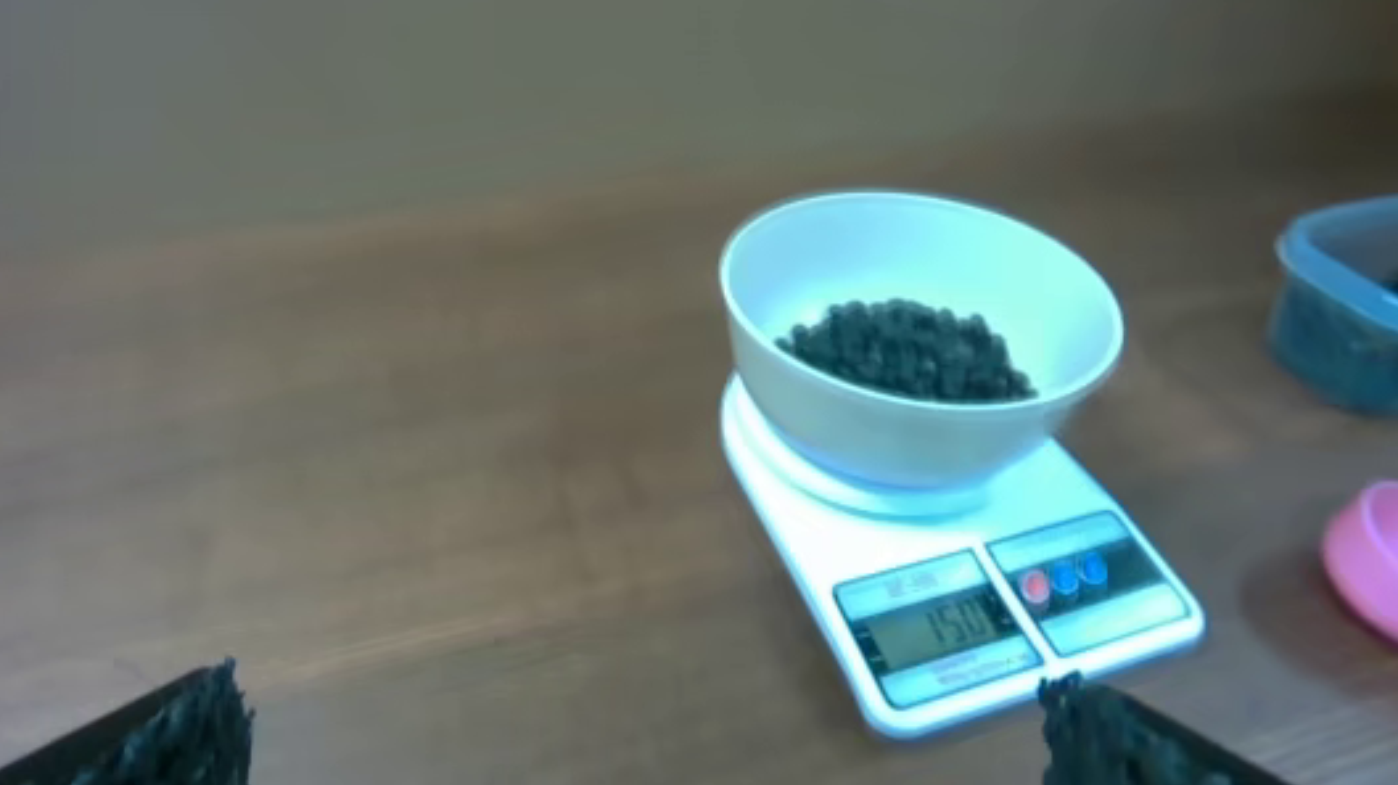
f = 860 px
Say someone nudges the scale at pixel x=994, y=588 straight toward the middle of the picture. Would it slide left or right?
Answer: left
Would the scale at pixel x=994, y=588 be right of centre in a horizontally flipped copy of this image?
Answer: no
